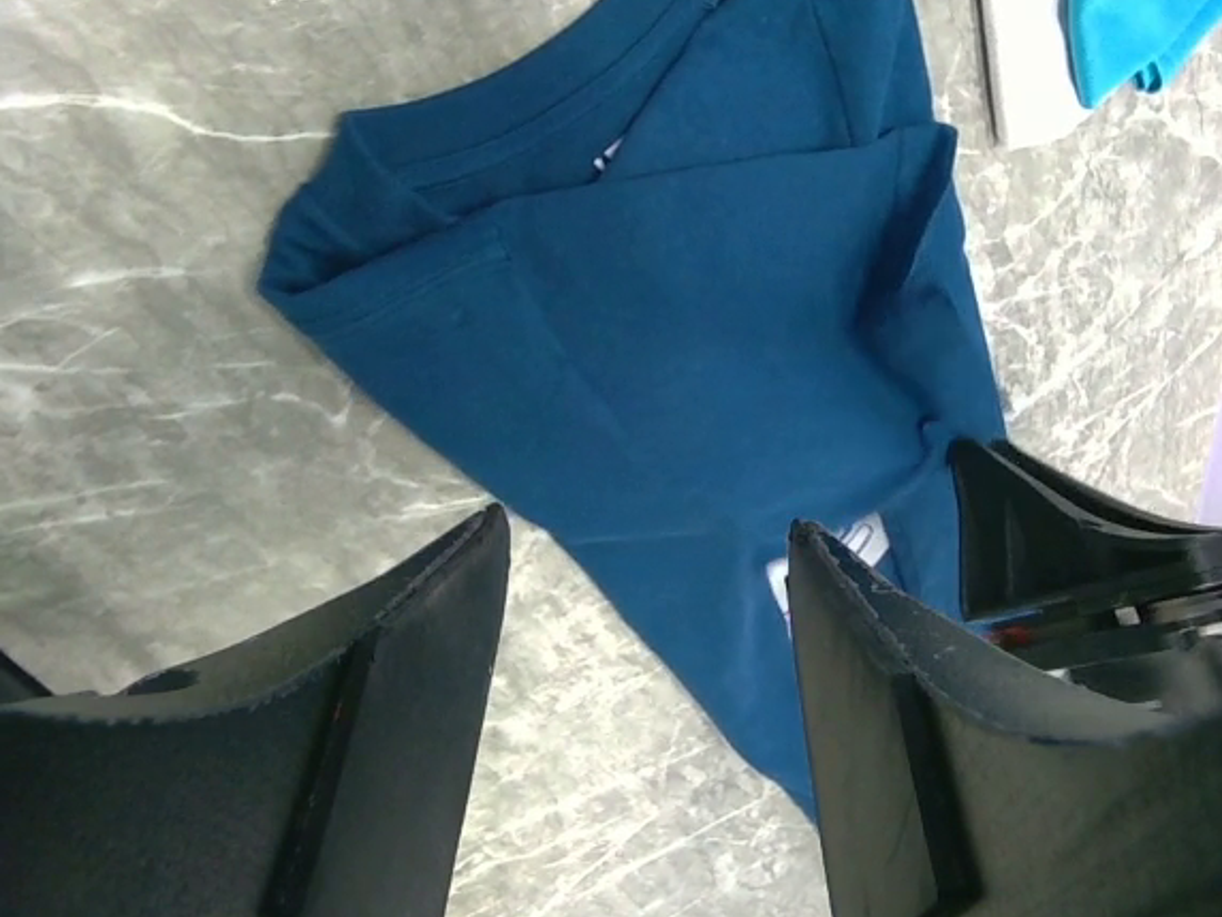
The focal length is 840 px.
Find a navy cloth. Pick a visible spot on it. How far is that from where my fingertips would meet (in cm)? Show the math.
Where the fingertips would meet: pixel (647, 534), depth ≈ 14.9 cm
Navy cloth: pixel (691, 343), depth ≈ 32.4 cm
Ahead = object depth - fingertip depth = 32.4 - 14.9 = 17.5 cm
Right of the fingertips ≈ 1.0 cm
Down from the fingertips ≈ -5.3 cm
Straight-line distance = √(ahead² + right² + down²) = √(17.5² + 1.0² + (-5.3)²) = 18.3 cm
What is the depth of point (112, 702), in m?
0.070
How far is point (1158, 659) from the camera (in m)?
0.285
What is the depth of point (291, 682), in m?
0.075
